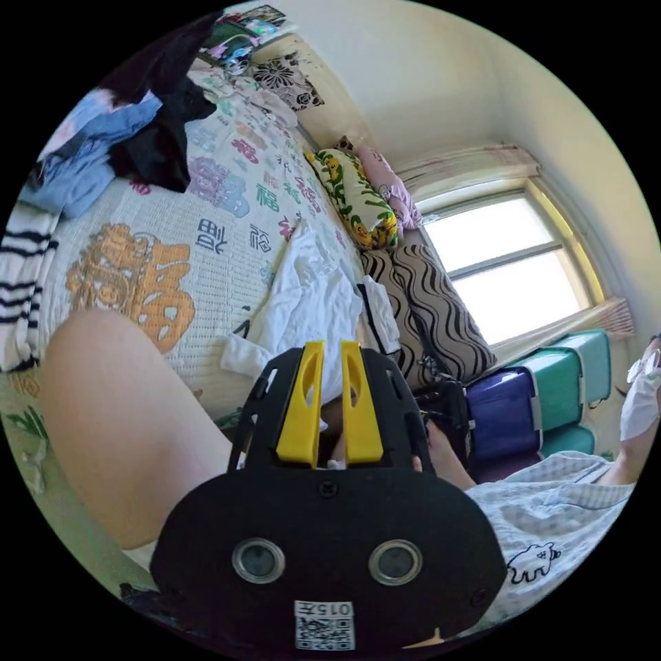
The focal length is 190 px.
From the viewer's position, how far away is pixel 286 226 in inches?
18.82

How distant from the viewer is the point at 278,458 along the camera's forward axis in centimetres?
6.0

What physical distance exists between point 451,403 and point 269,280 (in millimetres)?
748

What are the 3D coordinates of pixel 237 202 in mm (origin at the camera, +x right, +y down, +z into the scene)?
(-209, -292, 325)

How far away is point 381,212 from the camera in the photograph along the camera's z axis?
1.032m

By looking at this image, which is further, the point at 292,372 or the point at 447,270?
the point at 447,270

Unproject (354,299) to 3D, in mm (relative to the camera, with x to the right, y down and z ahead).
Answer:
(79, -152, 758)

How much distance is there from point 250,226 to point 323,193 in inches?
36.13

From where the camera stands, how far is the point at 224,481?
44 millimetres

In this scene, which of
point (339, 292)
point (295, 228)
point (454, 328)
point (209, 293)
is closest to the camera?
point (209, 293)

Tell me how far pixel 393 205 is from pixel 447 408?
4.254 feet

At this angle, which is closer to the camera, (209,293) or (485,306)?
(209,293)

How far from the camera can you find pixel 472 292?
137.0cm

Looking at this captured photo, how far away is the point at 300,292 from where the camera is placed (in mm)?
447

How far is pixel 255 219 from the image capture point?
0.369 m

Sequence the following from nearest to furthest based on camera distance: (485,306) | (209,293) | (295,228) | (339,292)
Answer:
(209,293), (295,228), (339,292), (485,306)

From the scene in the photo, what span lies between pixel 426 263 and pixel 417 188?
957mm

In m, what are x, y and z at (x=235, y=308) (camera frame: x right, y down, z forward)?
(-0.156, -0.046, 0.278)

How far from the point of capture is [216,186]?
275 mm

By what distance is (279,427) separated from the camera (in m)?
0.068

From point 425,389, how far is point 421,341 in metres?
0.289

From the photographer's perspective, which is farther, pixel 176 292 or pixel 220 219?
pixel 220 219

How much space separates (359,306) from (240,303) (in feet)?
1.808
